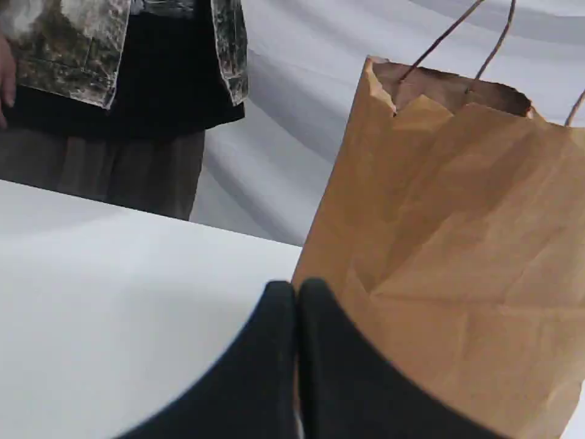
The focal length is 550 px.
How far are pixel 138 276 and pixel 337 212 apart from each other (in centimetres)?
27.3

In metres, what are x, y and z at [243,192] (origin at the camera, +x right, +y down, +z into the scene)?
(-0.121, -0.065, 1.346)

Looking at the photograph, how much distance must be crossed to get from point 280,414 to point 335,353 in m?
0.020

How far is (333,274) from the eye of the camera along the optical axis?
385 mm

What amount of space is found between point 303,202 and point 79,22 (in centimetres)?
70.8

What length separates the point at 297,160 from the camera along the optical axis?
1.292 metres

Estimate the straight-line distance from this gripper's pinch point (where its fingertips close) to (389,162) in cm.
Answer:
23.5

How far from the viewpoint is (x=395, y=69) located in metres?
0.444

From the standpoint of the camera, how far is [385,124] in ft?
1.153

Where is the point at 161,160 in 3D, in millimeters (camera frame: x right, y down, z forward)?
(-218, -98, 910)

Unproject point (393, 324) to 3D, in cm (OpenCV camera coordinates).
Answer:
(6.4, 6.7, 35.5)

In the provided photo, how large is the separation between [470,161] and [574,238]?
0.091m

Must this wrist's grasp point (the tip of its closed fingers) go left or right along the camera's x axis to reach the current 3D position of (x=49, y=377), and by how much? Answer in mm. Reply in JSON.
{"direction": "left", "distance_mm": 182}

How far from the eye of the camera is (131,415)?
405mm

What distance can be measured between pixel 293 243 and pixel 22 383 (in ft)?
3.234

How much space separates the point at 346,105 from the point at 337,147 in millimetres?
99

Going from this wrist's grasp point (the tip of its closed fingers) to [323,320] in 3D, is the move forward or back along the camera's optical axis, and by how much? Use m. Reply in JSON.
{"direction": "back", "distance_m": 0.026}

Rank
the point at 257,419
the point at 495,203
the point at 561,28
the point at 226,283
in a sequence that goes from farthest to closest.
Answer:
the point at 561,28, the point at 226,283, the point at 495,203, the point at 257,419

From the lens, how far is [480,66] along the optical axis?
1193mm

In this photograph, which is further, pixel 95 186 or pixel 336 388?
pixel 95 186

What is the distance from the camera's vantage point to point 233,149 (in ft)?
4.271

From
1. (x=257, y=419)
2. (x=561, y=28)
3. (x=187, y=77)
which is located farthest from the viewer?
(x=561, y=28)

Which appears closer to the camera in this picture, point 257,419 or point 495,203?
point 257,419

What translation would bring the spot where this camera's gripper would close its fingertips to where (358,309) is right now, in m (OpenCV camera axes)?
(0.042, 0.036, 0.236)

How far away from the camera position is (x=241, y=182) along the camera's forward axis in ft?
4.383

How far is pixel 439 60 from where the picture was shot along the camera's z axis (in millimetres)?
1194

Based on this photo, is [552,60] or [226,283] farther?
[552,60]
